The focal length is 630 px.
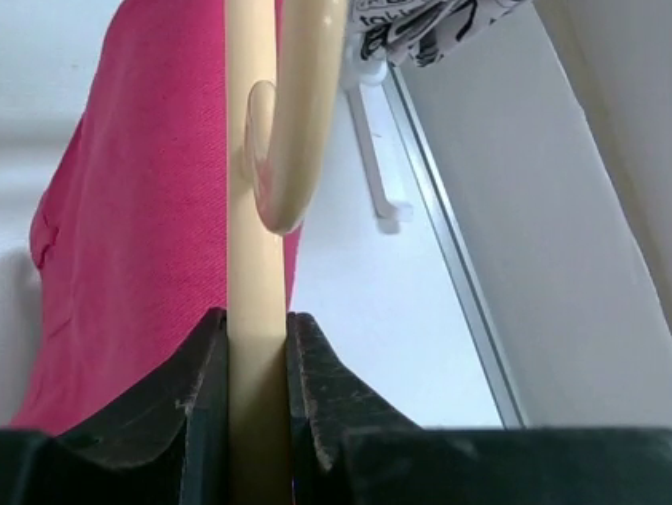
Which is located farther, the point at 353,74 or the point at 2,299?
the point at 353,74

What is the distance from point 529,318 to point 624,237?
0.14 metres

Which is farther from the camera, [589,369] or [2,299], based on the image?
[589,369]

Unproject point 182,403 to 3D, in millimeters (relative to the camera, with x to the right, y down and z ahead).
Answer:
(-22, 21, 87)

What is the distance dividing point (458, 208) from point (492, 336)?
0.15m

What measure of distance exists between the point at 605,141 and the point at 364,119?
26.3cm

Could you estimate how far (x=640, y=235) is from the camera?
67.8cm

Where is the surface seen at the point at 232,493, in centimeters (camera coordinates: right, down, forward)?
(-1.9, 4.4, 11.3)

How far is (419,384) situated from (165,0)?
0.46m

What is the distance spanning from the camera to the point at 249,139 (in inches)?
5.08

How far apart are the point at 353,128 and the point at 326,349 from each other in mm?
588

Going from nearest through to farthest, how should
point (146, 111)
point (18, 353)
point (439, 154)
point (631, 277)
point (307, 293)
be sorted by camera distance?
point (146, 111), point (18, 353), point (307, 293), point (631, 277), point (439, 154)

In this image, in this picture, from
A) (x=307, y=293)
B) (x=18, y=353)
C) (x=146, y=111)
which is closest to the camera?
(x=146, y=111)

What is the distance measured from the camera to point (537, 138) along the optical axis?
0.71m

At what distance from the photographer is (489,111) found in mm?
736

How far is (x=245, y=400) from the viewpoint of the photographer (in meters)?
0.12

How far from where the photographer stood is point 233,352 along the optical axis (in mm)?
117

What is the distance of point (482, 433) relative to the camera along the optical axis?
0.04m

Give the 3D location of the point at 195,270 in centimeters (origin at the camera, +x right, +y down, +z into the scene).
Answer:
(-4.7, 0.6, 20.4)

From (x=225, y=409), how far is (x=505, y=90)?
684mm

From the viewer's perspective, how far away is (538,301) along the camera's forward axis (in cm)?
71.8

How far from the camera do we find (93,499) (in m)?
0.04

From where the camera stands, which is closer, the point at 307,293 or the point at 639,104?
the point at 307,293
